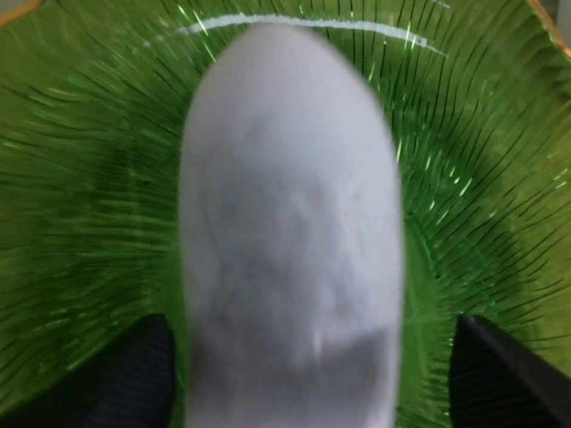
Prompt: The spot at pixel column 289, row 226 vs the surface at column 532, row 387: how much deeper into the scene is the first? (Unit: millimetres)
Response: around 29 mm

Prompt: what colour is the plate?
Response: Green, with a gold-ish rim

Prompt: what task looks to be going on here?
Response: The gripper seems to be picking up or placing a long rounded object at a plate.

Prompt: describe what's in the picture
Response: A blurry, pale, elongated object with a rounded end is seen close up over a shiny ribbed plate, with dark gripper tips at the lower left and right.

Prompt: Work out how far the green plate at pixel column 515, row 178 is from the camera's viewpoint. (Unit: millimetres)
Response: around 194 mm

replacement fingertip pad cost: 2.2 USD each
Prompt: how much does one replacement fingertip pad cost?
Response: 2.2 USD

